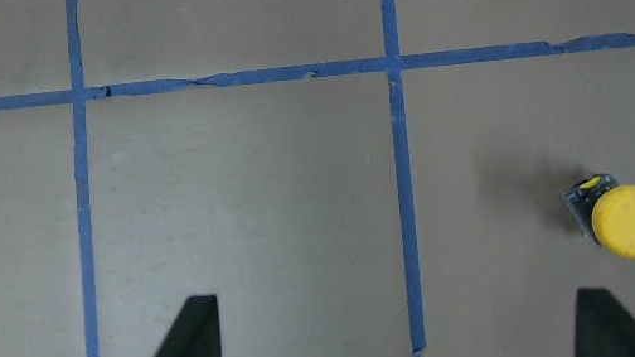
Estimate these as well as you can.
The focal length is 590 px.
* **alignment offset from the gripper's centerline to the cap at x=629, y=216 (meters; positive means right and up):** [+0.136, -0.024]
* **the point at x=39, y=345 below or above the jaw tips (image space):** below
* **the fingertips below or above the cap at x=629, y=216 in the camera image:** below
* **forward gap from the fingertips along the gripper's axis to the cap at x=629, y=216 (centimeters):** 14.9
